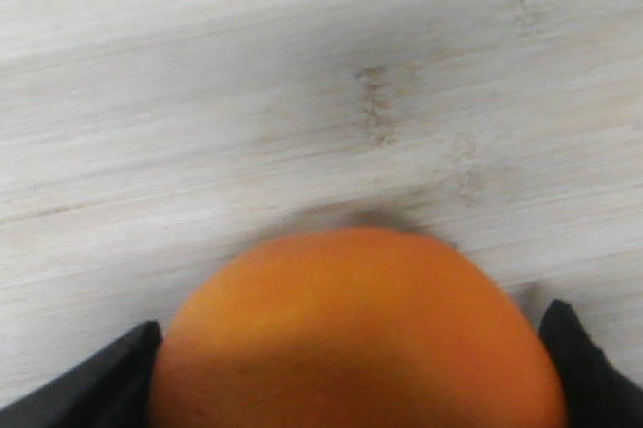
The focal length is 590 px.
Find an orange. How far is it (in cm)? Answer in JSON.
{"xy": [358, 378], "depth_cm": 8.3}
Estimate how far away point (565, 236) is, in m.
0.141
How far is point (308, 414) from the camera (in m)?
0.082
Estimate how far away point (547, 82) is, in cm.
14.2
